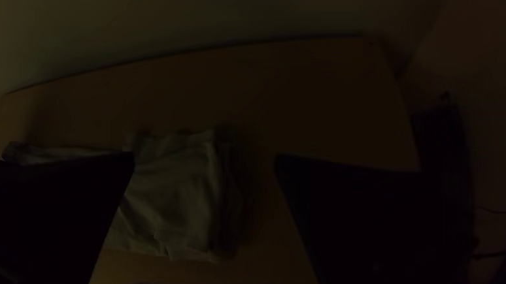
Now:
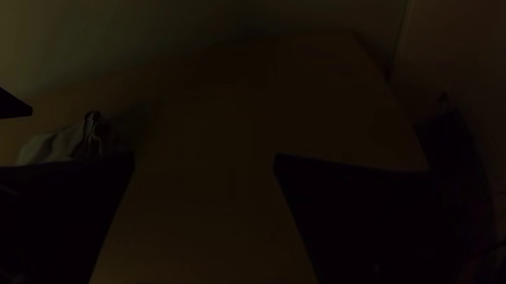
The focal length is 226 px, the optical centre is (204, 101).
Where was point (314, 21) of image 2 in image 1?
[343, 24]
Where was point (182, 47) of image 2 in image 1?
[194, 41]
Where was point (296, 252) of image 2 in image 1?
[303, 280]
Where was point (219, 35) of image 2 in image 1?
[238, 31]
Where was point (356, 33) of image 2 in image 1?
[381, 38]
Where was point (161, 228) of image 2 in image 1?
[186, 258]
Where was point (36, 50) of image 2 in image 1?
[23, 44]
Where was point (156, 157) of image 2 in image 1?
[175, 186]
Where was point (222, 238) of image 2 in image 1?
[243, 268]
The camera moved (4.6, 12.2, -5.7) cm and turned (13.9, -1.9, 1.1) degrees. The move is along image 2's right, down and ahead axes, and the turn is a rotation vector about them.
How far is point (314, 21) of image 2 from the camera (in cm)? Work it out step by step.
Same point in image 1: (343, 24)
Lens distortion: too large to triangulate
Depth ≈ 48.1 cm
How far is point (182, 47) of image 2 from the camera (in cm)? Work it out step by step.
Same point in image 1: (194, 41)
Lens distortion: small
Without the rotation = (194, 41) rotated by (-13.9, 1.9, -1.1) degrees = (201, 97)
Shift in y = 97 − 47 = 50 px
Pixels from centre = 97 − 101 = -4 px
Depth = (focal length × move down − pixels from centre × move ahead) ÷ shift = (226 × 12.2 − (-4) × (-5.7)) ÷ 50 = (2757.2 − 22.8) ÷ 50 = 2734.4 ÷ 50 = 54.7 cm
